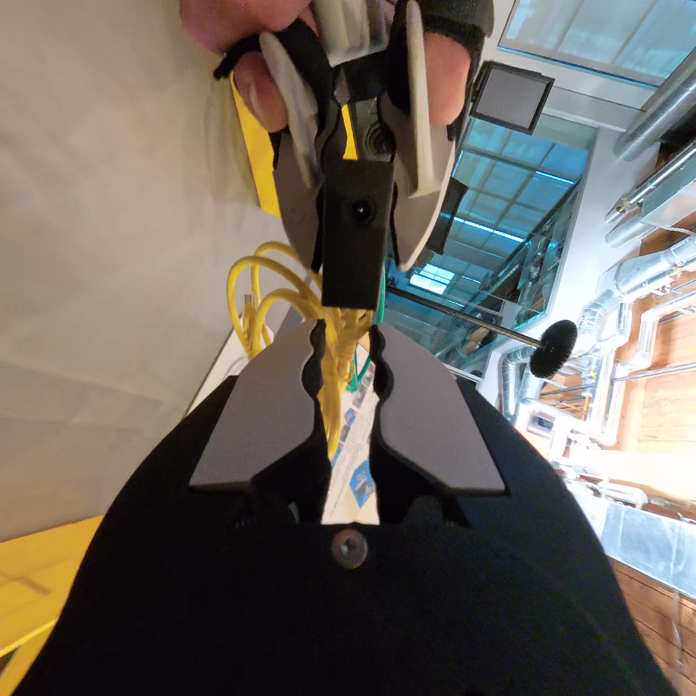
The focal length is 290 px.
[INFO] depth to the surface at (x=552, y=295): 3.29 meters
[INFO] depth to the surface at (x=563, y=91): 3.88 meters
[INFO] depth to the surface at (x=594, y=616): 0.05 meters
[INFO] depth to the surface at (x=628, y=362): 2.73 meters
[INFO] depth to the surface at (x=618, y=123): 3.74 meters
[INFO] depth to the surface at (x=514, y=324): 4.27 meters
